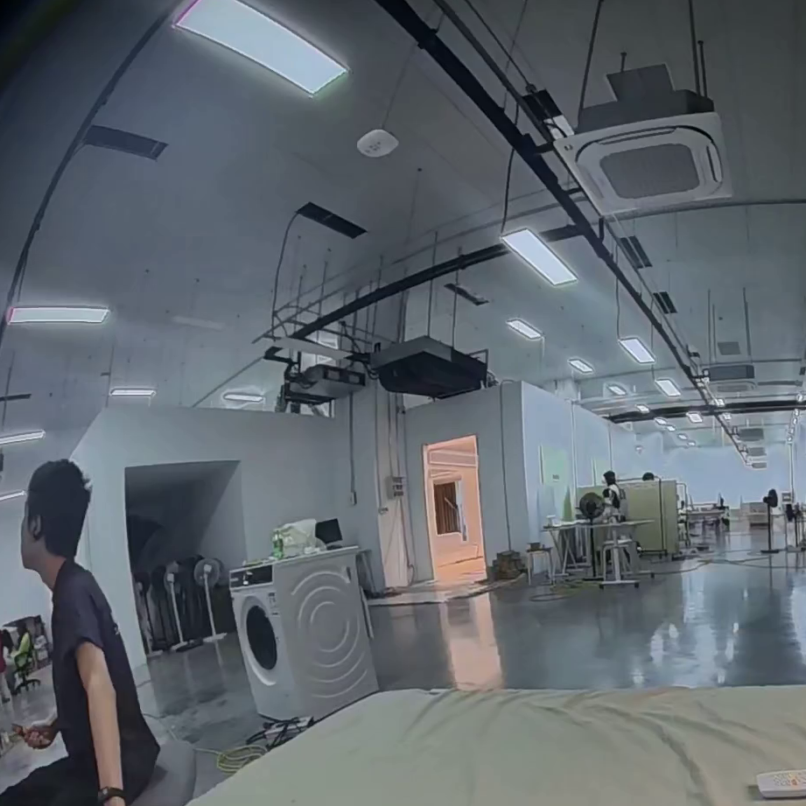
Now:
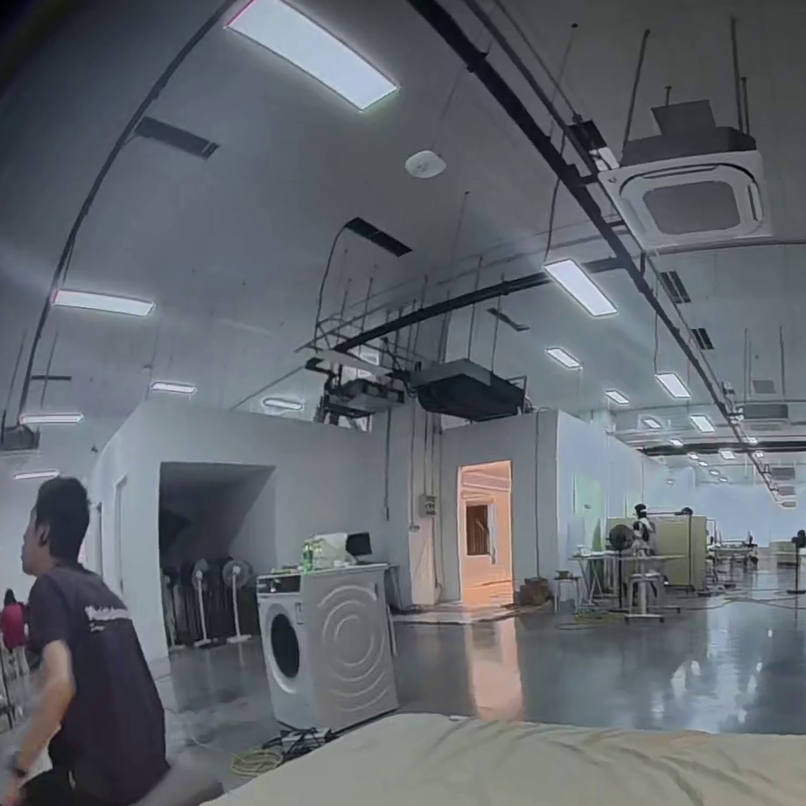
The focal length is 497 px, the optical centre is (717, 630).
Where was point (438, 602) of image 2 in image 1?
[411, 583]
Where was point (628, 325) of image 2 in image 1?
[589, 293]
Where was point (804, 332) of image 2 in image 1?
[768, 292]
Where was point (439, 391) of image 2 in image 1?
[401, 371]
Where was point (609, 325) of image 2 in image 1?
[569, 294]
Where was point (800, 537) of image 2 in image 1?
[771, 497]
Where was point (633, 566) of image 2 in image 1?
[604, 534]
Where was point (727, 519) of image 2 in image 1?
[697, 482]
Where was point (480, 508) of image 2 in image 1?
[447, 486]
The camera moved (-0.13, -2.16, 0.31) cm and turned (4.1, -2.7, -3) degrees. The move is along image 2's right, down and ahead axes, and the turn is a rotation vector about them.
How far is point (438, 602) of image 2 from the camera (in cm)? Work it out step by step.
In image 1: (411, 583)
Lens distortion: too large to triangulate
Depth by eye ≈ 696.6 cm
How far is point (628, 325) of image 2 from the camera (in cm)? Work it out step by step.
In image 1: (589, 293)
Lens distortion: too large to triangulate
Depth by eye ≈ 623.0 cm
